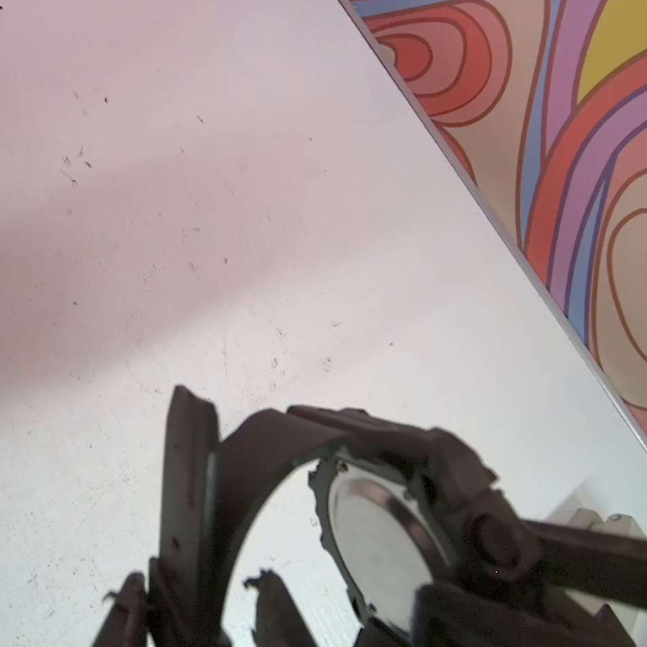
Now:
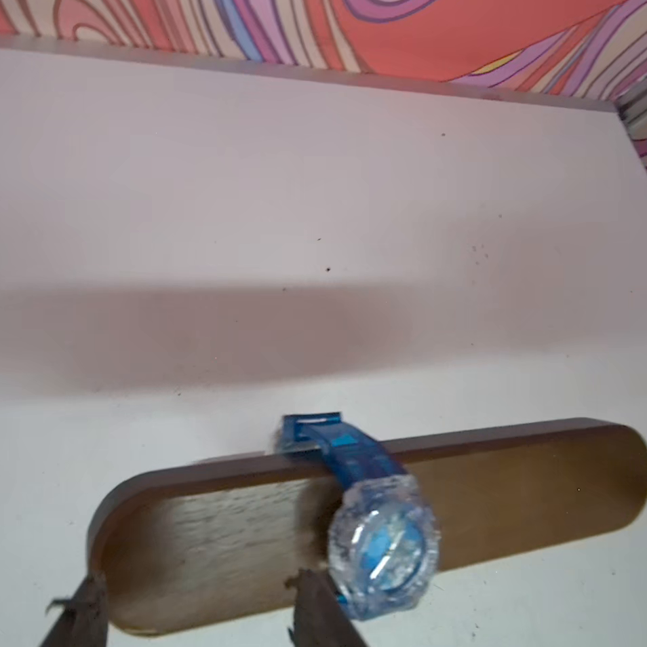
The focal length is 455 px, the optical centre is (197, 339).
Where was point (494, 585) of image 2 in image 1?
hidden
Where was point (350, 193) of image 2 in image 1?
out of view
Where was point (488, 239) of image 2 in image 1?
[91, 139]
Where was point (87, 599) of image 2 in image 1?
on the gripper
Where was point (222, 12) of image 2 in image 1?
out of view
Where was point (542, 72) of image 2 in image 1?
out of view
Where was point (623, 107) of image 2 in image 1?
out of view
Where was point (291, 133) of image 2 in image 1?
out of view
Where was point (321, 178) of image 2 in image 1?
out of view
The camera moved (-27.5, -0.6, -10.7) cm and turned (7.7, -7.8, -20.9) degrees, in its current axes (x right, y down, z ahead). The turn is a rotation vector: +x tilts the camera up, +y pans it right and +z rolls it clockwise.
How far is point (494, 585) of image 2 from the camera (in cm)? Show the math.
Same point in image 1: hidden, so can't triangulate
Depth ≈ 33.6 cm
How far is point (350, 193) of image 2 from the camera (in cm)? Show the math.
Same point in image 1: out of view, so can't triangulate
Depth ≈ 42.3 cm
